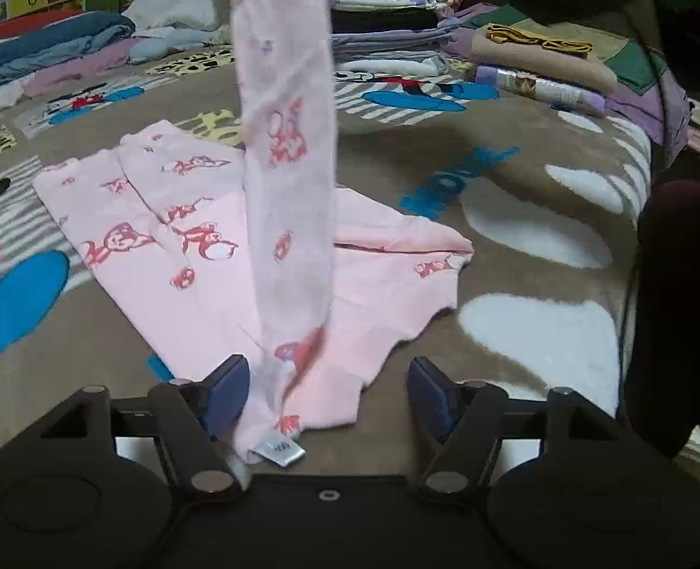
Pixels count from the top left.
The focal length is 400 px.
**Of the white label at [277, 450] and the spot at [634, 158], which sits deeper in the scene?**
the spot at [634, 158]

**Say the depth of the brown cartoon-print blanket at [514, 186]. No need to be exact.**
29 cm

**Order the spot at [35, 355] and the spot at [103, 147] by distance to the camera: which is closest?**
the spot at [35, 355]

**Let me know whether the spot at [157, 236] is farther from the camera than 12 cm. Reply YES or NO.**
YES

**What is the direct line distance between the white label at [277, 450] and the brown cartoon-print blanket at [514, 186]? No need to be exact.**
26 cm

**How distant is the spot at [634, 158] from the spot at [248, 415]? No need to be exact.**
51 cm

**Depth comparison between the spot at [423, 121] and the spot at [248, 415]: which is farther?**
the spot at [423, 121]

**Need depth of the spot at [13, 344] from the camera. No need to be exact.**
15 cm

